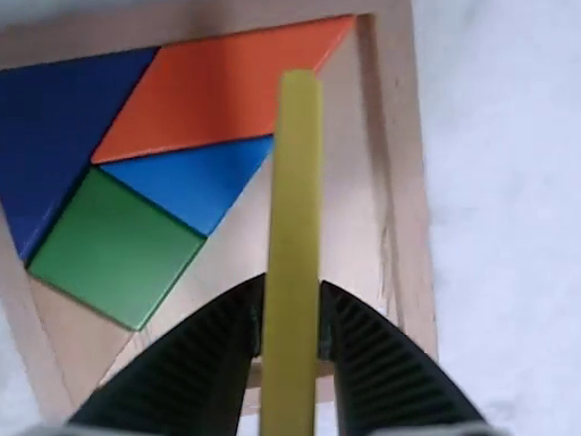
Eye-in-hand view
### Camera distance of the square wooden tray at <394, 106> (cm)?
roughly 14.4 centimeters

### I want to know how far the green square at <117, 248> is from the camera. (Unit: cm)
roughly 14.9 centimeters

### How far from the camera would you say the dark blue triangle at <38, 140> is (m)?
roughly 0.140 meters

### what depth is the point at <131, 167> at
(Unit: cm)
roughly 14.1 centimeters

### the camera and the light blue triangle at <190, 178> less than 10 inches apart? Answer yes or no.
yes

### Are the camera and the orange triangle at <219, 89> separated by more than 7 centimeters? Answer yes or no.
yes

